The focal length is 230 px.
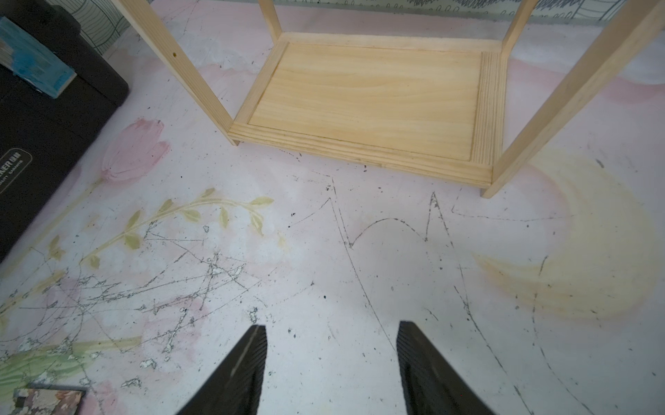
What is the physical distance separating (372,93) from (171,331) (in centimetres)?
32.0

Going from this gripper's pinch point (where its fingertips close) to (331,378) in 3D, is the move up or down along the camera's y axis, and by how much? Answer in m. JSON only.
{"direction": "down", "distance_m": 0.086}

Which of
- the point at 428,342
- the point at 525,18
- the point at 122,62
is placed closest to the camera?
the point at 428,342

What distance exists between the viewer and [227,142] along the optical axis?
316 mm

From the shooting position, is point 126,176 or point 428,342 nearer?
point 428,342

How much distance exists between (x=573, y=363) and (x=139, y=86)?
0.630 metres

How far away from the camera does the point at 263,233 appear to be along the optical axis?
25.5cm

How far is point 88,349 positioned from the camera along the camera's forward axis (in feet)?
0.780

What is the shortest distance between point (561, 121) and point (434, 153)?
10.0 cm

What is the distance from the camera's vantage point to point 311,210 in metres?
0.256

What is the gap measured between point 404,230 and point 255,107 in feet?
0.756

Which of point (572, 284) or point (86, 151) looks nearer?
point (572, 284)

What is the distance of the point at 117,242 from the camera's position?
0.930 feet

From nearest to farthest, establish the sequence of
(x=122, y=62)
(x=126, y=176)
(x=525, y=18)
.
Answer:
(x=525, y=18) < (x=126, y=176) < (x=122, y=62)

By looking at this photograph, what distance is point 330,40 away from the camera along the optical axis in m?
0.321

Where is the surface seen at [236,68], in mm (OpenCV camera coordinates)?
(-150, -203, 374)

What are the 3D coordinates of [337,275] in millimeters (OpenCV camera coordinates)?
(8, 65, 225)

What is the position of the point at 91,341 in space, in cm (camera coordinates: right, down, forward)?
(-24.5, 13.4, 24.0)

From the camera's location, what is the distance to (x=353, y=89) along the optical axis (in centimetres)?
28.3

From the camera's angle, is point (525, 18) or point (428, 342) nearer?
point (428, 342)

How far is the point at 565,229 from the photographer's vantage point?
0.673ft

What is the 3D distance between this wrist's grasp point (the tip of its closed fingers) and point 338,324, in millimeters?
124

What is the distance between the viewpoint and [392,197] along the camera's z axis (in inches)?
9.63

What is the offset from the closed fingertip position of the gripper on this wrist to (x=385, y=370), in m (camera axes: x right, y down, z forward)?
(0.045, 0.077, 0.094)

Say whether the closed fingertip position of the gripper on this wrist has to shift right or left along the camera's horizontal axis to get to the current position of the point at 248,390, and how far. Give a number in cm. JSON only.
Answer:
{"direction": "left", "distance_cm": 2.7}

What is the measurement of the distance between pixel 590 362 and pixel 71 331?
473 millimetres

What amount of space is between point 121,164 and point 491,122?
0.473 meters
